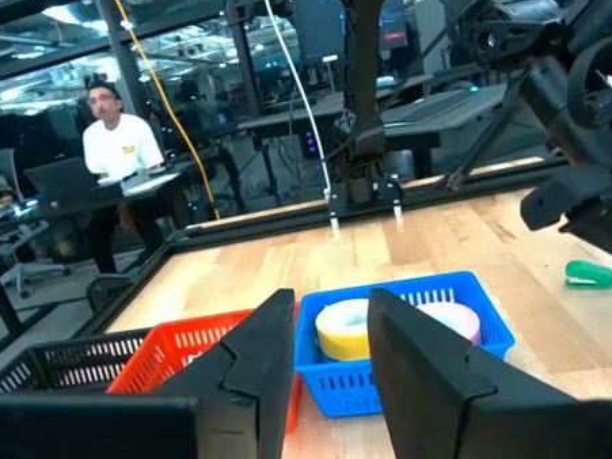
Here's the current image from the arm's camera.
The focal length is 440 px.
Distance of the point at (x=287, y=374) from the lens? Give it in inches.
Looks like 3.3 inches.

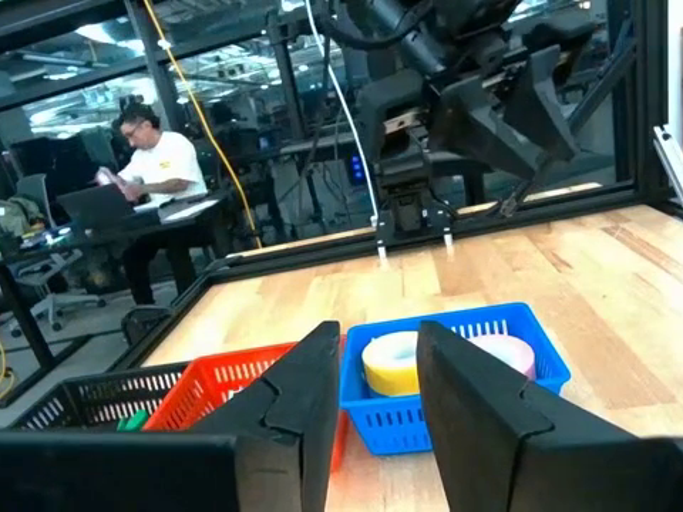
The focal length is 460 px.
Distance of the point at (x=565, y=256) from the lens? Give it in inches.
Looks like 23.4 inches.

